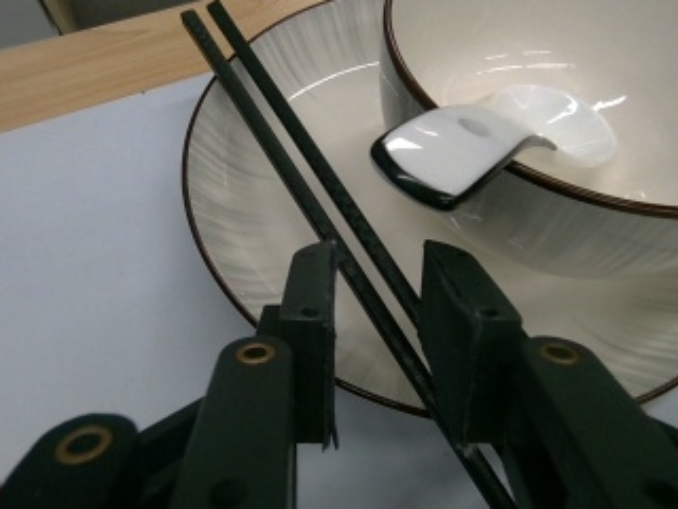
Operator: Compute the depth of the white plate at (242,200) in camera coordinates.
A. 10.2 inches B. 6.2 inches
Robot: B
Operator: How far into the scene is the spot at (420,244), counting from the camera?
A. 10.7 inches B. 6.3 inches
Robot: B
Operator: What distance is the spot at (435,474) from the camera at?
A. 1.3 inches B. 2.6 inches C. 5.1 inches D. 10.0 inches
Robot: C
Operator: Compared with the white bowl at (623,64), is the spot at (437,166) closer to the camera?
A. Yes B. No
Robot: A
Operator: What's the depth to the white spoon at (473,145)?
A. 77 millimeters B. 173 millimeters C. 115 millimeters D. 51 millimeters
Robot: A
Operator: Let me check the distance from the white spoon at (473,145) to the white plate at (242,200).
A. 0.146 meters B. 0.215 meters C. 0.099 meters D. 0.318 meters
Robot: C
